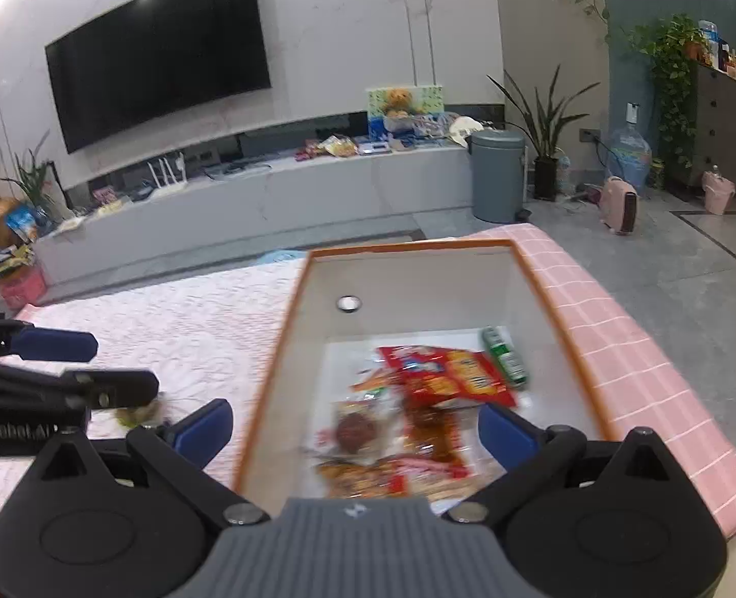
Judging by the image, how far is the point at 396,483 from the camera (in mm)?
262

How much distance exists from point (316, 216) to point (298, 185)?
17.8 centimetres

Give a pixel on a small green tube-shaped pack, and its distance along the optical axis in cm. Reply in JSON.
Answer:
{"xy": [504, 359], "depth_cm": 37.2}

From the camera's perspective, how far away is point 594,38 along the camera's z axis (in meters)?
1.58

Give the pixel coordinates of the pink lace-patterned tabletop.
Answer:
(169, 326)

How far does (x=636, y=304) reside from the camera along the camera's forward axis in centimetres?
110.1

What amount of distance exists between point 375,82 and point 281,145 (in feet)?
1.95

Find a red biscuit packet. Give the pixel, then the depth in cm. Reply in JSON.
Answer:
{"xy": [447, 374], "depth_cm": 34.1}

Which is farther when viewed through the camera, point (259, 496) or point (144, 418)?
point (144, 418)

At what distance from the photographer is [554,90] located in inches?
68.10

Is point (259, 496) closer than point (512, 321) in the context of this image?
Yes

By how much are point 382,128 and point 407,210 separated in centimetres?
45.3

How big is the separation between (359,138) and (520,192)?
0.87 meters

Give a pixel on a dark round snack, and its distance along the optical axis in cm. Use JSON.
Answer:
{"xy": [356, 430], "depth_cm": 31.6}

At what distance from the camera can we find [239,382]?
0.41 m

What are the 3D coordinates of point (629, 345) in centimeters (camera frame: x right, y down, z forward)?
(32.3, 5.4, 39.1)

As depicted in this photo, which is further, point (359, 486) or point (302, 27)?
point (302, 27)

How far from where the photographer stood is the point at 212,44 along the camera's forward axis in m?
1.41

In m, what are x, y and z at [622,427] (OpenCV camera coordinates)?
(0.253, 0.124, 0.301)

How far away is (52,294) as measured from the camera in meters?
1.68

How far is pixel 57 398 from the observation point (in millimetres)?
105
